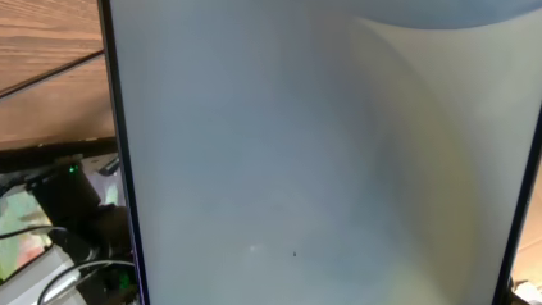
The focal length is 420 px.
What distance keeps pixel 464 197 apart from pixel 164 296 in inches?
2.52

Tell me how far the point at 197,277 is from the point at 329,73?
0.05 meters

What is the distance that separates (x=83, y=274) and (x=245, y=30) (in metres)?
0.54

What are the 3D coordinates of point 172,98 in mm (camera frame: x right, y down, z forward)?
(-17, -9, 75)

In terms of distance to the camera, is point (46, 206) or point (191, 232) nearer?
point (191, 232)

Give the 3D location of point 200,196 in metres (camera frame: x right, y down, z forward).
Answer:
(-0.013, 0.008, 0.081)

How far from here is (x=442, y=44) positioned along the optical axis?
6.6 centimetres

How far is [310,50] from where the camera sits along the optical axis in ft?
0.23

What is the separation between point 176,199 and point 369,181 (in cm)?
3.7

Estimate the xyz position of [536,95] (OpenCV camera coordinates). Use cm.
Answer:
(4.5, -1.0, 6.5)

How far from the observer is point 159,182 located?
8.1cm

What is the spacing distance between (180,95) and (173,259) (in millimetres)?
34

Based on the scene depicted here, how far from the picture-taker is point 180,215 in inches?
3.27

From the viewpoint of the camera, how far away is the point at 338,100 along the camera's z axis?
71mm

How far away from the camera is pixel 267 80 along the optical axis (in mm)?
72

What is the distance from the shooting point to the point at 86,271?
0.53m

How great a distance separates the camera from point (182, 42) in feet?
0.24

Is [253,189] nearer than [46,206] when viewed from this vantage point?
Yes

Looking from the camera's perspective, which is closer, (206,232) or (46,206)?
(206,232)

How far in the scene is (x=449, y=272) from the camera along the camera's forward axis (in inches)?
3.07
